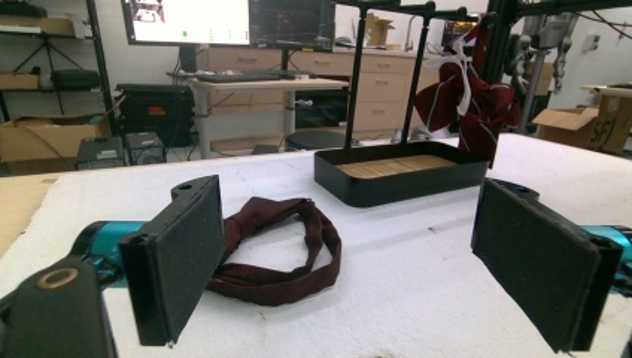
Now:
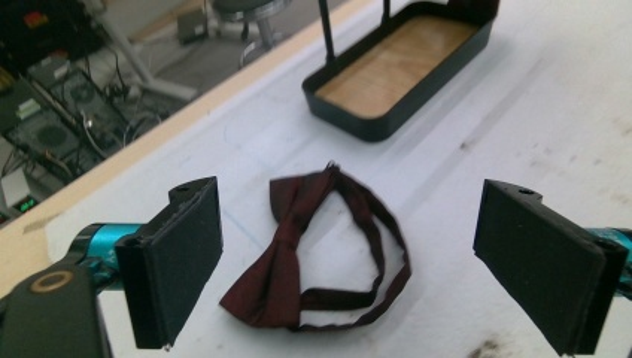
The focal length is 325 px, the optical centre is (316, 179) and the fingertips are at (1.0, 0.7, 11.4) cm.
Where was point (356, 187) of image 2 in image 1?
[320, 217]
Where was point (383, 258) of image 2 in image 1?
[314, 262]
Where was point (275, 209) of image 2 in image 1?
[244, 206]
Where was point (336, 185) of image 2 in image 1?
[303, 212]
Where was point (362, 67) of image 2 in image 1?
[370, 166]
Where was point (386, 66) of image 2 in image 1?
[389, 168]
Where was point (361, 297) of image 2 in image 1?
[277, 277]
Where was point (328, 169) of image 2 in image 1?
[303, 199]
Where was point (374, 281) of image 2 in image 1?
[297, 268]
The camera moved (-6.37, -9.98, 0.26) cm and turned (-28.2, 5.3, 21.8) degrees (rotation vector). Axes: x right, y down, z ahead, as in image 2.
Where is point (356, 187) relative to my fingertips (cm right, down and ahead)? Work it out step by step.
Match in image 1: (320, 217)
Lens distortion: small
Without the rotation = (320, 217) rotated by (28.2, -5.3, -21.8) degrees = (272, 56)
Shift in y = 56 − 187 = -131 px
Pixels from centre = 56 − 179 = -123 px
Depth = (focal length × move down − pixels from centre × move ahead) ÷ shift = (325 × (-9.98) − (-123) × 0.26) ÷ (-131) = (-3243.5 − (-31.98)) ÷ (-131) = -3211.52 ÷ (-131) = 24.5 cm
Right of the camera = (x − centre x) × depth ÷ focal length = (356 − 316) × 24.5 ÷ 325 = 3.0 cm
Down from the camera = (y − centre y) × depth ÷ focal length = (187 − 179) × 24.5 ÷ 325 = 0.6 cm
From the fingertips = (right, down, depth) − fingertips = (3.0, 0.6, 24.5) − (1.0, 0.7, 11.4) = (2.0, -0.1, 13.1) cm
Would closing now pinch that exact spot? no
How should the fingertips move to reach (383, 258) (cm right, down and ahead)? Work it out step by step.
Match in image 1: (314, 262)
Lens distortion: small
Without the rotation = (314, 262) rotated by (28.2, -5.3, -21.8) degrees = (284, 103)
Shift in y = 103 − 258 = -155 px
Pixels from centre = 103 − 179 = -76 px
Depth = (focal length × move down − pixels from centre × move ahead) ÷ shift = (325 × (-9.98) − (-76) × 0.26) ÷ (-155) = (-3243.5 − (-19.76)) ÷ (-155) = -3223.74 ÷ (-155) = 20.8 cm
Right of the camera = (x − centre x) × depth ÷ focal length = (383 − 316) × 20.8 ÷ 325 = 4.3 cm
Down from the camera = (y − centre y) × depth ÷ focal length = (258 − 179) × 20.8 ÷ 325 = 5.1 cm
From the fingertips = (right, down, depth) − fingertips = (4.3, 5.1, 20.8) − (1.0, 0.7, 11.4) = (3.3, 4.4, 9.4) cm
Would closing now pinch that exact spot? no
